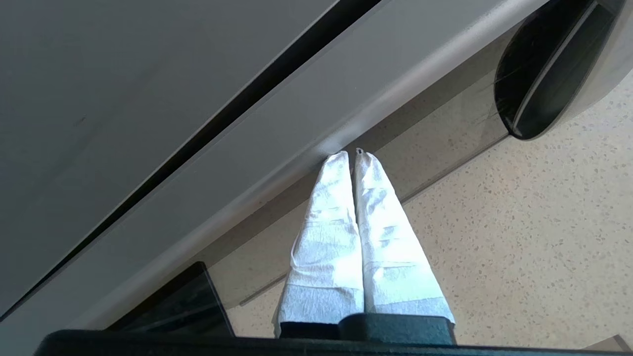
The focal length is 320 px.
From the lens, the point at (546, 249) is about 12 in away.
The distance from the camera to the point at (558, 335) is 12 in.
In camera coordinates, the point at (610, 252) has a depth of 12 in.
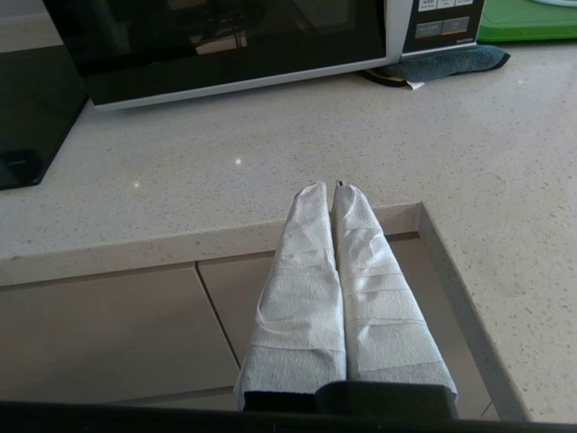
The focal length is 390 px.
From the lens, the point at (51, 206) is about 16 in away.
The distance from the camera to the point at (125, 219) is 15 in.
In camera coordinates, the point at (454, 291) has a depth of 12 in.
